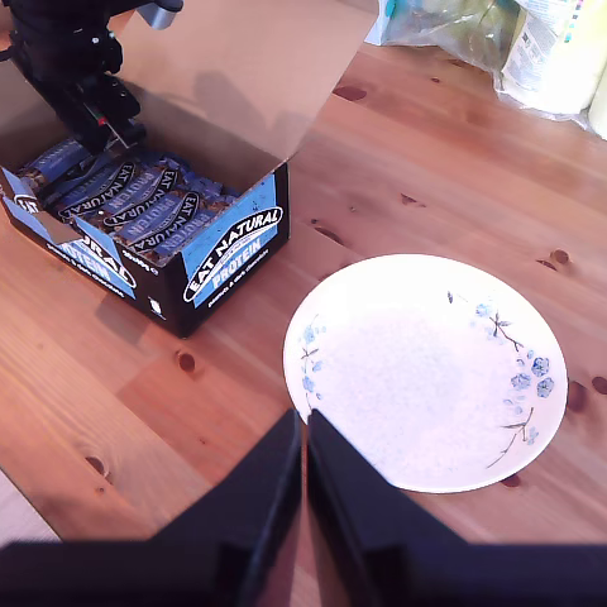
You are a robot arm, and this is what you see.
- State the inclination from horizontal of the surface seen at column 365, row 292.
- Approx. 48 deg
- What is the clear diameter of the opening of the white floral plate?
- Approx. 6.9 inches
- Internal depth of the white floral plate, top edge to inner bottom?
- Approx. 1.2 inches
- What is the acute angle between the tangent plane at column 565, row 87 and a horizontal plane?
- Approx. 83 deg
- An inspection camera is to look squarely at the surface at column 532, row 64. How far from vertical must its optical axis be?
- Approx. 82 deg
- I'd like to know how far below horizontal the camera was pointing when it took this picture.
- Approx. 52 deg
